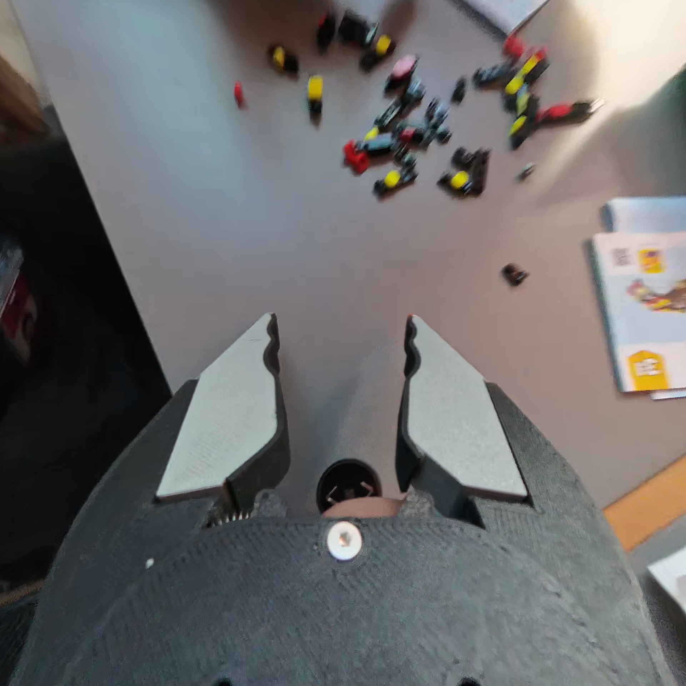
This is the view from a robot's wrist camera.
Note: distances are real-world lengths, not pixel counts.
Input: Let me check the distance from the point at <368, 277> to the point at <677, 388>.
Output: ~20.7 cm
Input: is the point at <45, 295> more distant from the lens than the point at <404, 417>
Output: Yep
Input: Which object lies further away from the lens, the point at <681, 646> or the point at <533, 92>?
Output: The point at <533, 92>
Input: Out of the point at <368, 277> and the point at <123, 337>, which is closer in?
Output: The point at <368, 277>
